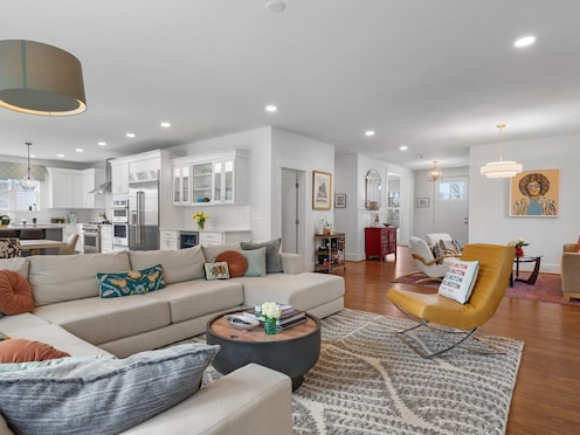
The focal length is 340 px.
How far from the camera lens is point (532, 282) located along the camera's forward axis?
5561mm

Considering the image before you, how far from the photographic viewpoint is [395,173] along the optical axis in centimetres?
1069

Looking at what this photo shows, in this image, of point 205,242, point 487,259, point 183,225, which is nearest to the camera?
point 487,259

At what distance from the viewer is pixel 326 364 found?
2676mm

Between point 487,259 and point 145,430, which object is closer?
point 145,430

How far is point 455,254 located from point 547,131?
2.81 meters

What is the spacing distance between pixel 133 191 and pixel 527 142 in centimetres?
826

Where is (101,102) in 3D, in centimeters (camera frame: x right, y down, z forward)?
(-253, -154, 457)

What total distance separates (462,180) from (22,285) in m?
11.7

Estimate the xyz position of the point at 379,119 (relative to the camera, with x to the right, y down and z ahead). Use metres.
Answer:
(1.42, -1.56, 5.54)

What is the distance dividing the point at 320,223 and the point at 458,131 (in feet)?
10.1

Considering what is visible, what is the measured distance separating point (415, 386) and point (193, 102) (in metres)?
4.11

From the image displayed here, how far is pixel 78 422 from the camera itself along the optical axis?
2.61ft

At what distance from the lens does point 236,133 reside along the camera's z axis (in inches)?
252

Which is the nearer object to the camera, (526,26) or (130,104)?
(526,26)

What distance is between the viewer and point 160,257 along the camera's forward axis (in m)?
3.54

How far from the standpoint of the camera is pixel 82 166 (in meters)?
10.3

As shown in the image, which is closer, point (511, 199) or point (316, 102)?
point (316, 102)

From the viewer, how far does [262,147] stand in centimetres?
602

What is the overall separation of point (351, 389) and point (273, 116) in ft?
13.4

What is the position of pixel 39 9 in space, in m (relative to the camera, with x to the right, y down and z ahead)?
(-1.83, -1.51, 2.49)

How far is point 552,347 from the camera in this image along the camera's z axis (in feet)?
10.1

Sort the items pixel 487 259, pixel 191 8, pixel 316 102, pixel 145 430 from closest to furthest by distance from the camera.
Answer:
pixel 145 430
pixel 191 8
pixel 487 259
pixel 316 102
